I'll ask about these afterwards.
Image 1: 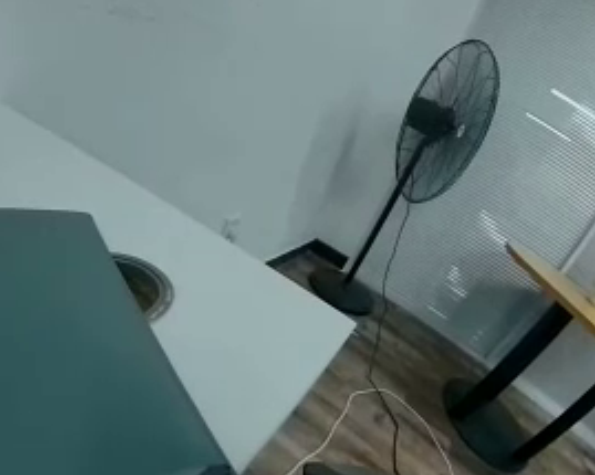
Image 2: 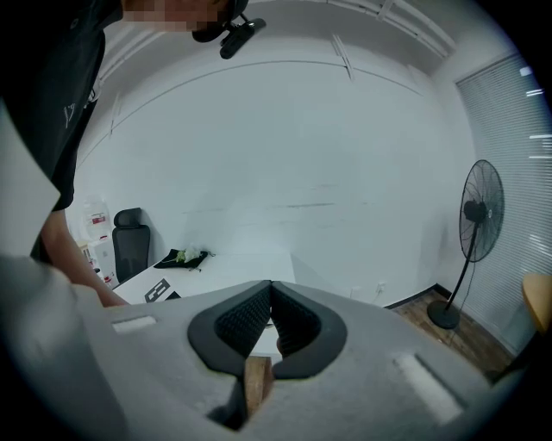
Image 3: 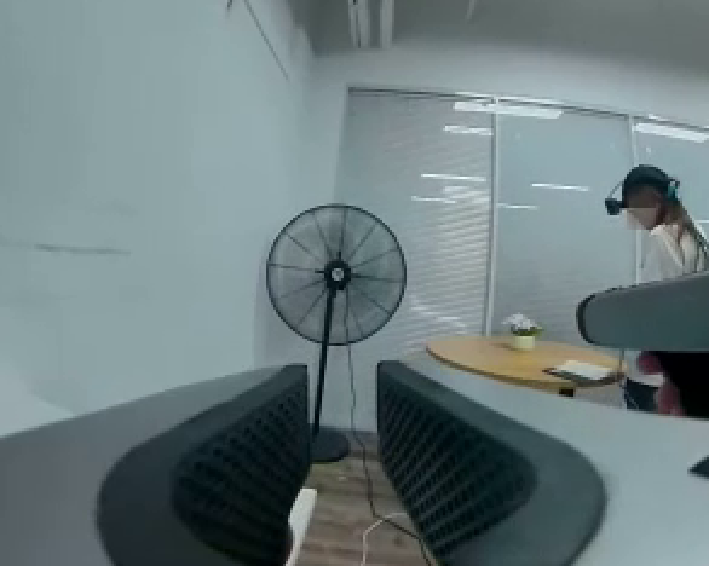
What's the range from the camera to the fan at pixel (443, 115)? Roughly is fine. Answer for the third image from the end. 149 cm
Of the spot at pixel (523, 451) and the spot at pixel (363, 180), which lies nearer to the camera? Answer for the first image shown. the spot at pixel (523, 451)
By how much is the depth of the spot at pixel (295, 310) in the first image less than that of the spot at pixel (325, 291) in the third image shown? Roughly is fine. 190 cm
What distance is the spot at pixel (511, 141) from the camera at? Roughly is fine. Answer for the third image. 233 cm
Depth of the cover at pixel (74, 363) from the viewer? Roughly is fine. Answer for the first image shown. 10 cm
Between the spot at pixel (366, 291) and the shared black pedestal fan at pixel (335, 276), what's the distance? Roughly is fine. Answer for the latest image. 20 cm
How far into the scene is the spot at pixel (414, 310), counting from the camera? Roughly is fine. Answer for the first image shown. 210 cm
